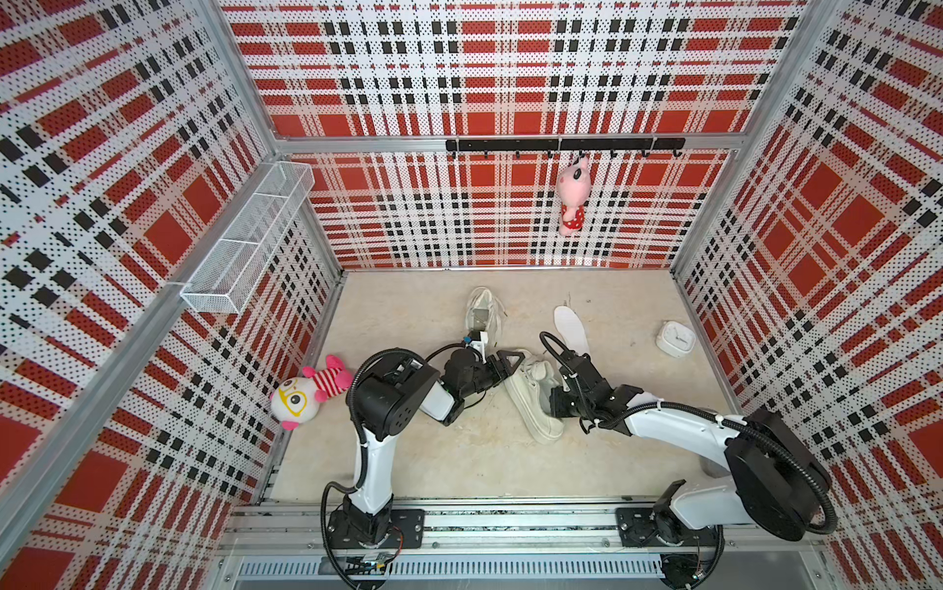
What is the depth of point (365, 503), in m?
0.622
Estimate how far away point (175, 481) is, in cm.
64.2
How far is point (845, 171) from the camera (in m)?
0.676
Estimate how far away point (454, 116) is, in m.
0.877
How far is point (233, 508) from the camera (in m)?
0.778
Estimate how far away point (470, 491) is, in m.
0.797
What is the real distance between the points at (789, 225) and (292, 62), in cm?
116.0
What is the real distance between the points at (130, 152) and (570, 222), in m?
0.902
